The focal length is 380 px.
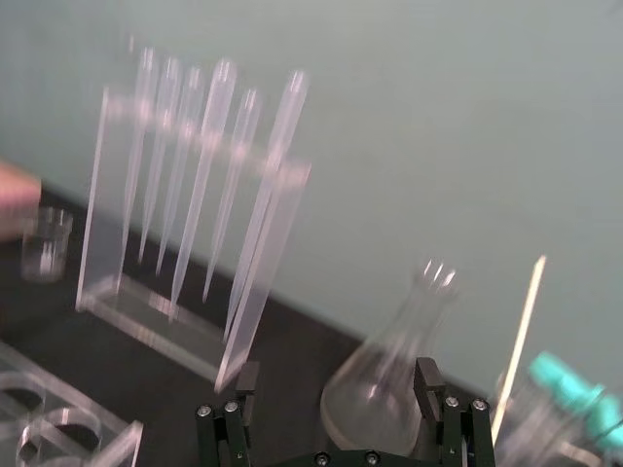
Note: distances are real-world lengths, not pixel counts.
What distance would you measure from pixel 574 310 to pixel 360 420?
481mm

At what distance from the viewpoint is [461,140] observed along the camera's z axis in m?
0.587

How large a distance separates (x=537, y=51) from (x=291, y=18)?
1.236 ft

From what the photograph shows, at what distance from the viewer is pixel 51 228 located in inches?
14.56

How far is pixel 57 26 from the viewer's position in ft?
2.520

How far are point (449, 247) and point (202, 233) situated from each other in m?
0.453

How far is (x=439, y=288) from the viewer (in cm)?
26.0

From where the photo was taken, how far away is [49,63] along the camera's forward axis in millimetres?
799

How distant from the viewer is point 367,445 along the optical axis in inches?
11.23

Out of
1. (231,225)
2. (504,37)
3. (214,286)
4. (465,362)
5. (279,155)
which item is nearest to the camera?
(279,155)

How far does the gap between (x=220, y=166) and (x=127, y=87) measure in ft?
0.872

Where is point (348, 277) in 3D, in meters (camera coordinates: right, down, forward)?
(0.061, 0.070, 0.703)

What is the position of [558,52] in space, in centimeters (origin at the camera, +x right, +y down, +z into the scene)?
(33.4, -25.9, 52.3)

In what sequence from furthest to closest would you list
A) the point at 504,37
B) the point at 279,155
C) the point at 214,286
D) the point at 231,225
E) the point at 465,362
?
1. the point at 231,225
2. the point at 465,362
3. the point at 504,37
4. the point at 214,286
5. the point at 279,155

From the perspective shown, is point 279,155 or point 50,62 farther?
point 50,62

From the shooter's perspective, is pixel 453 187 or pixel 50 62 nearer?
pixel 453 187

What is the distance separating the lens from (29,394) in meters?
0.249

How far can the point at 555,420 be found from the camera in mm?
263

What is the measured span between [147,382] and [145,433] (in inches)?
1.73

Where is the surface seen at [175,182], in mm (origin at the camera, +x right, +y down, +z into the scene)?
(-106, -44, 290)

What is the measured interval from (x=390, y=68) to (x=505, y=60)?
0.164 m

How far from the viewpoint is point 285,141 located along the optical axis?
0.259 meters

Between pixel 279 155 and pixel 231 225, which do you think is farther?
pixel 231 225
